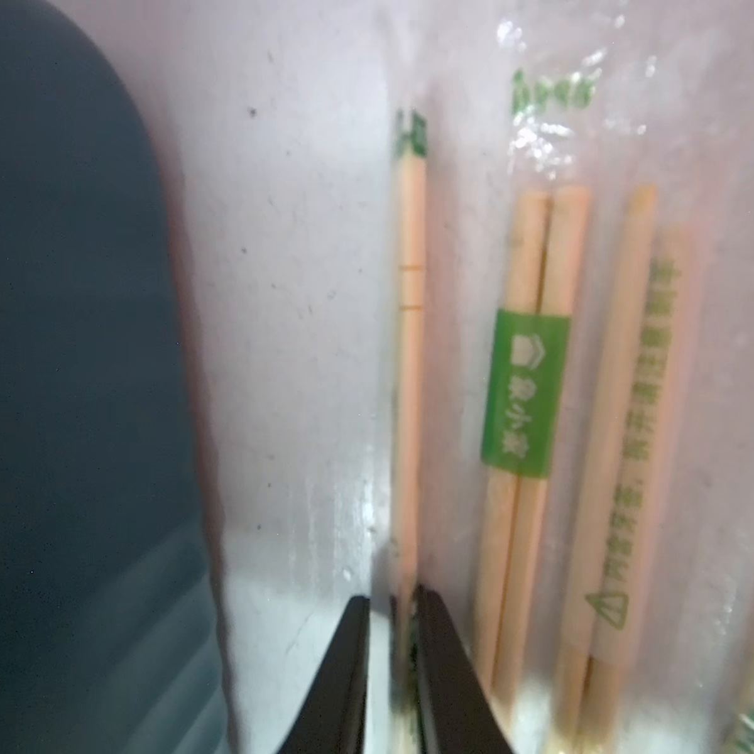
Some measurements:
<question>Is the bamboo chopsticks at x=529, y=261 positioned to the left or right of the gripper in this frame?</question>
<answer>right</answer>
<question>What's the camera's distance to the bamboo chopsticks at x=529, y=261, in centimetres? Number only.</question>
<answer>7.1</answer>
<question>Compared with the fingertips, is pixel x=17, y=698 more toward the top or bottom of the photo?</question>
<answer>bottom</answer>
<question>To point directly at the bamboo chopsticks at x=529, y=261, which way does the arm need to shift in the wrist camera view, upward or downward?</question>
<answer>up</answer>
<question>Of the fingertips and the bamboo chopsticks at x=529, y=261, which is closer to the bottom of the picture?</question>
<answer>the fingertips</answer>
